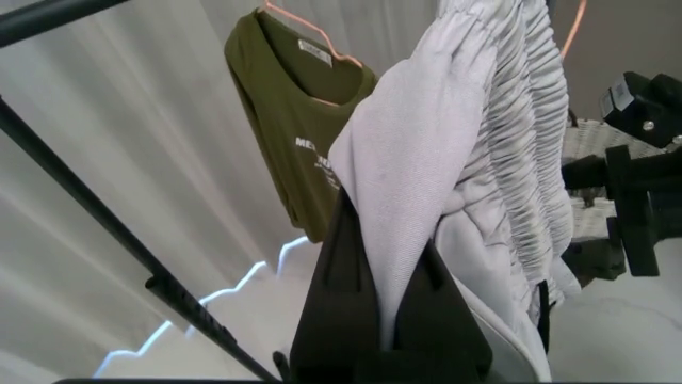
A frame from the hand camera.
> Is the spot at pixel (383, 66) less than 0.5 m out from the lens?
no
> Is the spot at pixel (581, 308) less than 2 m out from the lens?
yes
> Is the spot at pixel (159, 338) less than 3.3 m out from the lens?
yes
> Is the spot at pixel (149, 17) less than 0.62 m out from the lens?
no
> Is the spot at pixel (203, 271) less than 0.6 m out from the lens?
no
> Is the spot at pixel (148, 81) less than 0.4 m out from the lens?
no
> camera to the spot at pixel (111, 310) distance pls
around 1.22 m
